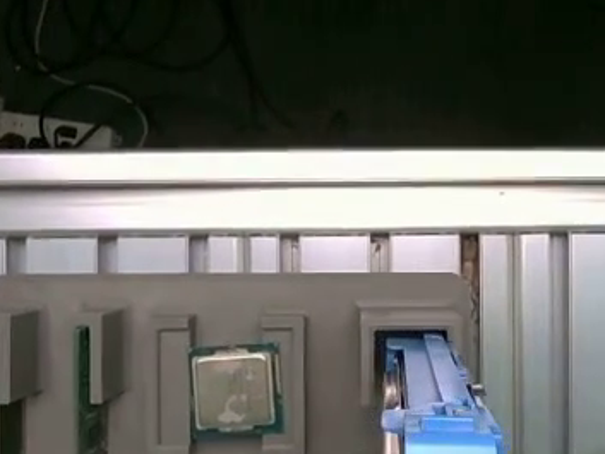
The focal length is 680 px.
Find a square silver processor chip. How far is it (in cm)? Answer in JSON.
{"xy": [232, 379], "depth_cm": 27.7}
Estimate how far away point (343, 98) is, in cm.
113.2
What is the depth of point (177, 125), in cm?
112.4
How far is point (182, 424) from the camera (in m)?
0.279
